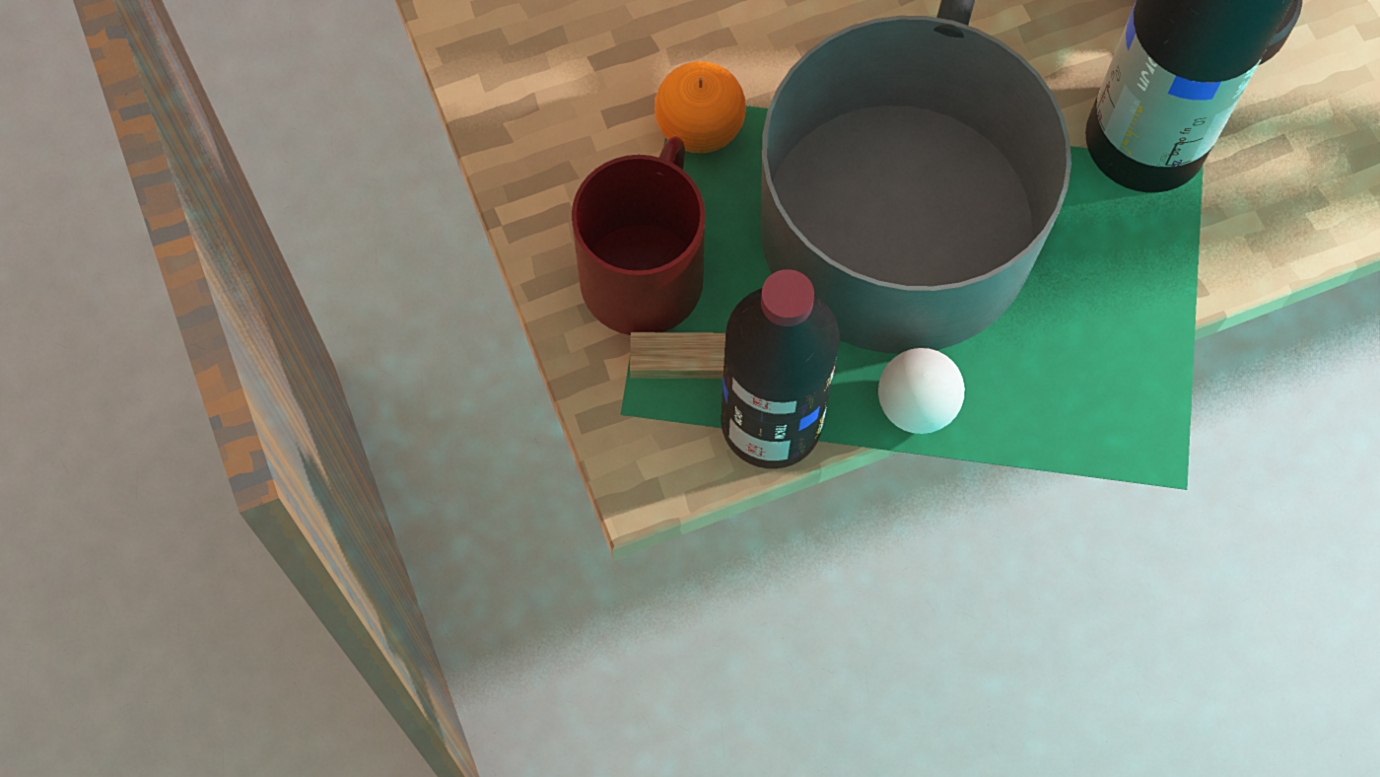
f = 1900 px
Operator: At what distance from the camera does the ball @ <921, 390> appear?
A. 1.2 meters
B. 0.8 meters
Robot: A
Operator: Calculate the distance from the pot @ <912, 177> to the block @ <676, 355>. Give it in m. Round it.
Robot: 0.2 meters.
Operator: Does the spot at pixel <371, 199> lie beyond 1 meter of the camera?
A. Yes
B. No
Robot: A
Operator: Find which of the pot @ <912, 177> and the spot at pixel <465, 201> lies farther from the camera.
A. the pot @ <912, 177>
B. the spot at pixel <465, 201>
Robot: B
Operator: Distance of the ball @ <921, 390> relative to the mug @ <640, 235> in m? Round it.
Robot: 0.2 meters.
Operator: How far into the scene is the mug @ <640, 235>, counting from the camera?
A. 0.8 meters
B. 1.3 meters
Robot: B
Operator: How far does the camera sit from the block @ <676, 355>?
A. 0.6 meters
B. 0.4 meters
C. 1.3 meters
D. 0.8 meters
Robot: C
